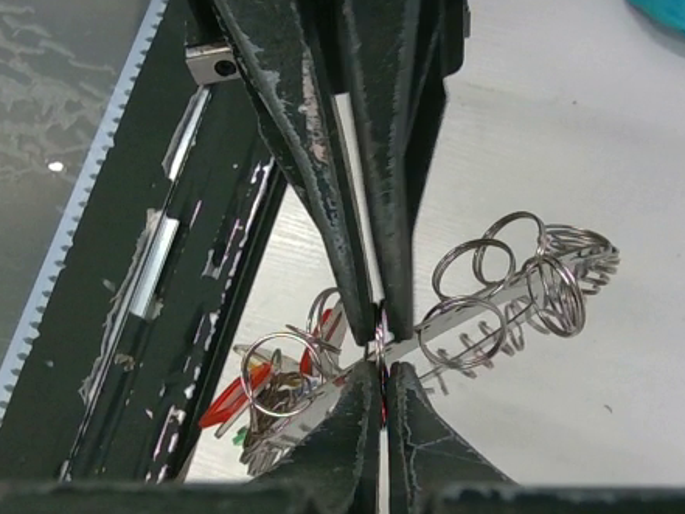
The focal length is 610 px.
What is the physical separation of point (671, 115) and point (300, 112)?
1.259 feet

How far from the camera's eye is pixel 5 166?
0.446 metres

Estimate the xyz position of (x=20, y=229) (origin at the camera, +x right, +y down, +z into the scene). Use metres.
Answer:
(-0.218, -0.018, 0.433)

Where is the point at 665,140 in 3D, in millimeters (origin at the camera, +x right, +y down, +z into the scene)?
(225, -81, 409)

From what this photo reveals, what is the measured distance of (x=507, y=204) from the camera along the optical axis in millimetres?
408

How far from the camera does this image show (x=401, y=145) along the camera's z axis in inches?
4.83

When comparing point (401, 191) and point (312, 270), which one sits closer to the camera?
point (401, 191)

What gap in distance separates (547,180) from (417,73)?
12.27 inches

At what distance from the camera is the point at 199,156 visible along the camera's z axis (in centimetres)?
43.6

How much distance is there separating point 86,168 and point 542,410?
0.350 metres

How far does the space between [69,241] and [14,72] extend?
137 mm

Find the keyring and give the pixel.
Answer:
(563, 297)

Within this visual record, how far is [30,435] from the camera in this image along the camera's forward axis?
15.52 inches

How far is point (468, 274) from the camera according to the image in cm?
39.8

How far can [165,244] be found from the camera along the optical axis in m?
0.421

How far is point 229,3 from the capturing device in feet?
0.388

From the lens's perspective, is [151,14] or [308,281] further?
[151,14]

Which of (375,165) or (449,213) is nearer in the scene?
(375,165)
